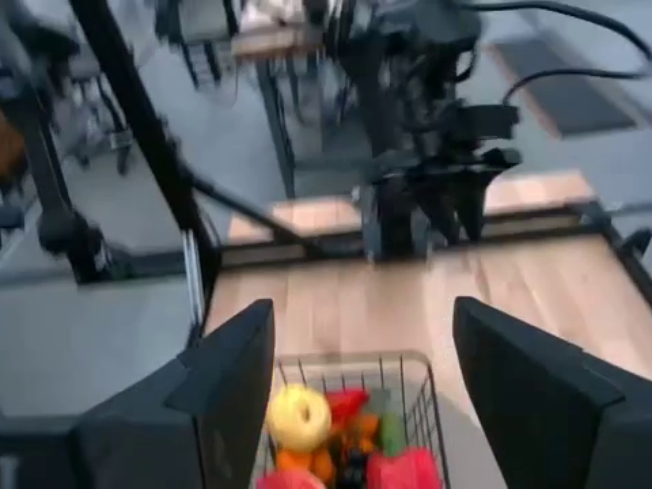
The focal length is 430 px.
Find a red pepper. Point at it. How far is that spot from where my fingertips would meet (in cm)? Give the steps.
Where the fingertips would meet: pixel (363, 317), depth ≈ 10.9 cm
Red pepper: pixel (405, 470), depth ≈ 42.6 cm
Ahead = object depth - fingertip depth = 42.6 - 10.9 = 31.7 cm
Right of the fingertips ≈ 7.3 cm
Down from the fingertips ≈ 20.6 cm
Total distance = sqrt(ahead^2 + right^2 + down^2) = sqrt(31.7^2 + 7.3^2 + 20.6^2) = 38.5 cm
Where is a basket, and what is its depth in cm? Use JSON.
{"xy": [393, 374], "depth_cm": 66.6}
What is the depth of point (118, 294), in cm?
223.5
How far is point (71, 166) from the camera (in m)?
3.373
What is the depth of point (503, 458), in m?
0.082
